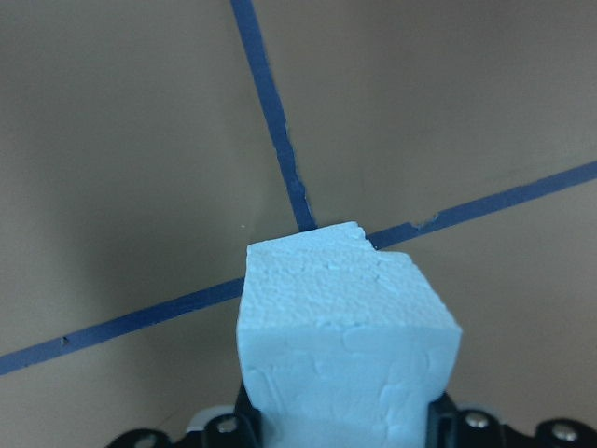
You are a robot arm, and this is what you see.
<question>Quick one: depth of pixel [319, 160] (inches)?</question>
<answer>It's about 8.8 inches away.</answer>
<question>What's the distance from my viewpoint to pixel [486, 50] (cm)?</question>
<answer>Roughly 22.3 centimeters.</answer>
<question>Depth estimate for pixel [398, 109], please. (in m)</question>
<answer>Roughly 0.223 meters.</answer>
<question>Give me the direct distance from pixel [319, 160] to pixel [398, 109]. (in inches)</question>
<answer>The distance is about 1.9 inches.</answer>
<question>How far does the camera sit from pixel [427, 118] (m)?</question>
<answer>Somewhere near 0.226 meters.</answer>
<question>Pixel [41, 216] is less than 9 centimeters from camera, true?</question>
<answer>no</answer>
